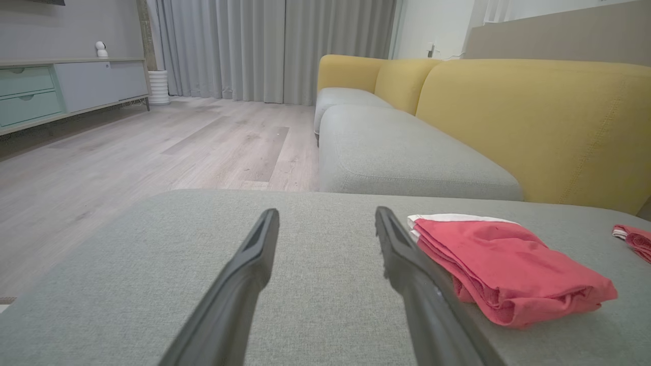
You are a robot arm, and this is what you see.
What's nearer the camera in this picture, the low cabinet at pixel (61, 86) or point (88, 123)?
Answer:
the low cabinet at pixel (61, 86)
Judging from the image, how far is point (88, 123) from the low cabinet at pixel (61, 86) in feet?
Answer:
1.7 ft
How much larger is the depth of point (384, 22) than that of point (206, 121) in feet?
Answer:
3.1 ft
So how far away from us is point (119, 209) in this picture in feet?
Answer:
3.2 ft
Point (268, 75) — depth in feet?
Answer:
11.6 ft
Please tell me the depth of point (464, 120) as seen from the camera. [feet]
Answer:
3.6 ft
